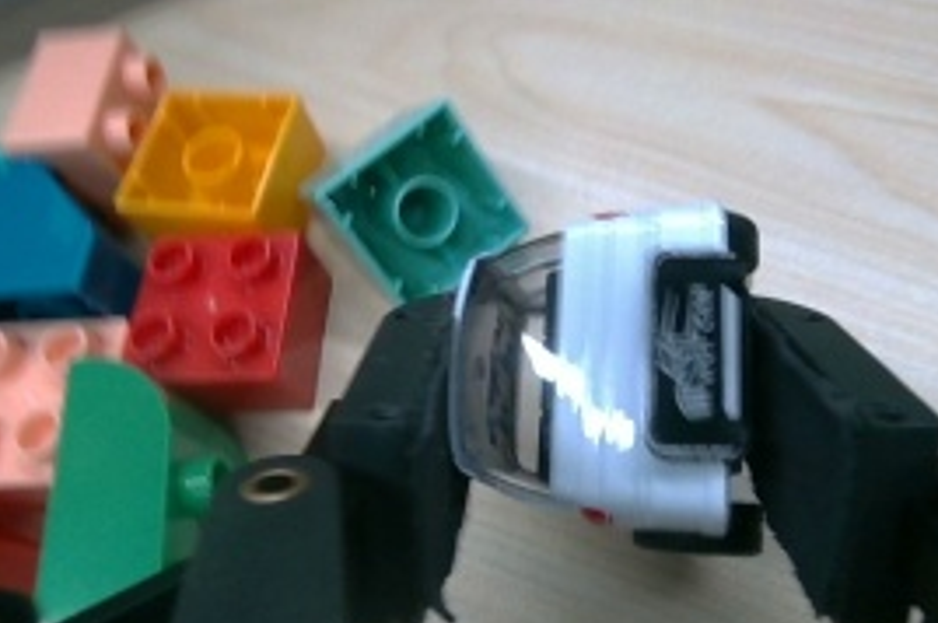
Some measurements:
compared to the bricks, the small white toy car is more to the right in this shot.
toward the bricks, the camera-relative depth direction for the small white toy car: farther
